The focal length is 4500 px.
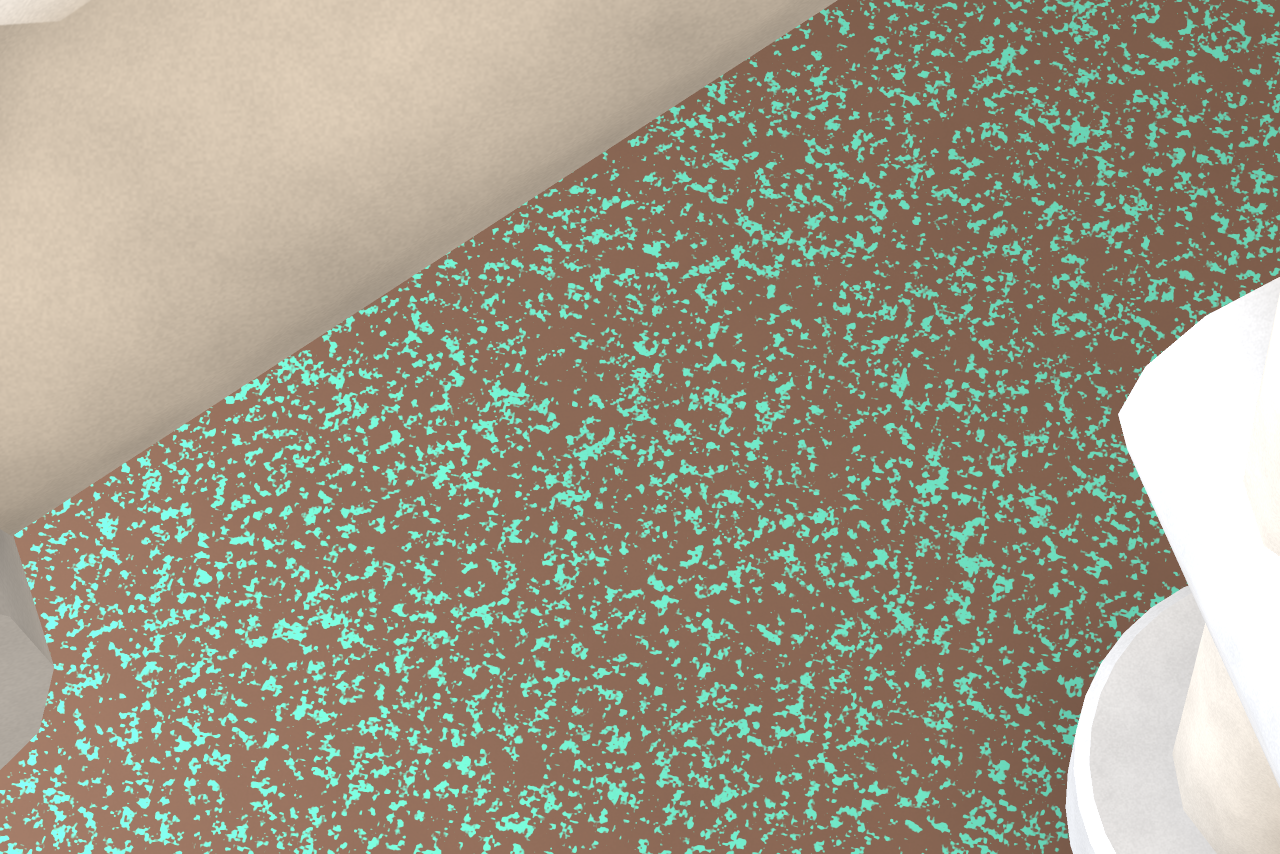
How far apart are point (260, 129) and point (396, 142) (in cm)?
2.1

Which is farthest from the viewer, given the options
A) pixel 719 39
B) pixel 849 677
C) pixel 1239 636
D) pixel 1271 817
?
pixel 849 677

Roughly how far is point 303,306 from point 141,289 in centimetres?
2.8

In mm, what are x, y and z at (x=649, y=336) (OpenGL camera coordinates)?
(3, 27, -1361)

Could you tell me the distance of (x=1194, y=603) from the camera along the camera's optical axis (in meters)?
1.279

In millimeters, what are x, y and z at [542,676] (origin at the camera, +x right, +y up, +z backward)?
(-28, -72, -1307)

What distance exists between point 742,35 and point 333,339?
2.156 feet

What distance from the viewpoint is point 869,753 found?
4.250 feet

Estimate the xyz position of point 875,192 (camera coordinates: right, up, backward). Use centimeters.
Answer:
(7.2, 7.2, -138.6)

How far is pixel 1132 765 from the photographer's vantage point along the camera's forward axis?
4.119 ft

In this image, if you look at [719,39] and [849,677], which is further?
[849,677]

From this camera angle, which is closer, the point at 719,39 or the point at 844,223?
the point at 719,39

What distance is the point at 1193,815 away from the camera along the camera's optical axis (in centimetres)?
124.4

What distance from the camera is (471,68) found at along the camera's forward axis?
0.699 metres

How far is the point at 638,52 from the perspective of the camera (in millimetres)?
705

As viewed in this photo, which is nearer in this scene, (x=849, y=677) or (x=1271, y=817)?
(x=1271, y=817)

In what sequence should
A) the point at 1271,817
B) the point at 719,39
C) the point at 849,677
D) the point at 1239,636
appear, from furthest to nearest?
1. the point at 849,677
2. the point at 1271,817
3. the point at 1239,636
4. the point at 719,39

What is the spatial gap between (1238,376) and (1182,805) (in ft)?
0.603

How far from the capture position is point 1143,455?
113.9cm

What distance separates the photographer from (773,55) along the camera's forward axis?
1409 mm

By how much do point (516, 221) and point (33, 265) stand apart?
2.225 ft

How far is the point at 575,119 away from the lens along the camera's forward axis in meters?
0.712
